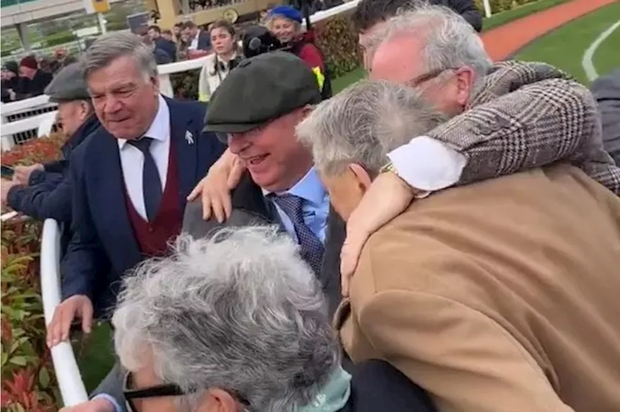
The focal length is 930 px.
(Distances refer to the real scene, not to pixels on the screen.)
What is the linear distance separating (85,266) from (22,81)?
12.3 metres

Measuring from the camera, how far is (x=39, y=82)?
597 inches

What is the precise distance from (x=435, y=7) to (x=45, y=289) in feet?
5.92

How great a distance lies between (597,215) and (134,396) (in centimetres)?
108

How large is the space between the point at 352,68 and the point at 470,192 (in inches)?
682

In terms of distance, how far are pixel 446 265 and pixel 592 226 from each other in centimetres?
42

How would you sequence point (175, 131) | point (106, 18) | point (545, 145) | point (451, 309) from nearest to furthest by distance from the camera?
point (451, 309), point (545, 145), point (175, 131), point (106, 18)

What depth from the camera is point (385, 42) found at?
265 cm

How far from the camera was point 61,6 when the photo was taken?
28.8 m

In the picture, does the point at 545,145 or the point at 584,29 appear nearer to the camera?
the point at 545,145

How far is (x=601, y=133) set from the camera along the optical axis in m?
2.35

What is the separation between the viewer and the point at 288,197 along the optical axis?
314cm

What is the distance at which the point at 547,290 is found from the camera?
1880 mm

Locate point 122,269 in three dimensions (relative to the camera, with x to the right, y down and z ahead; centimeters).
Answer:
(-81, 27, 400)

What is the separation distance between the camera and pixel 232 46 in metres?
10.1

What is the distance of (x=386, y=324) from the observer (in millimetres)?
1815

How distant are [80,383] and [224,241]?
3.10 ft

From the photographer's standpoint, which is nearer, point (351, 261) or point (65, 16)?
point (351, 261)

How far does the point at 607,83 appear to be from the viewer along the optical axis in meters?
3.44

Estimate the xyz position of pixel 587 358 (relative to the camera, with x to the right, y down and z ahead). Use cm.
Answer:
(57, 31, 192)

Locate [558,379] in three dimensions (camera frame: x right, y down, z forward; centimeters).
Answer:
(50, 35, 188)

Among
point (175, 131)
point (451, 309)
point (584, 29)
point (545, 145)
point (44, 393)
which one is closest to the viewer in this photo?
point (451, 309)
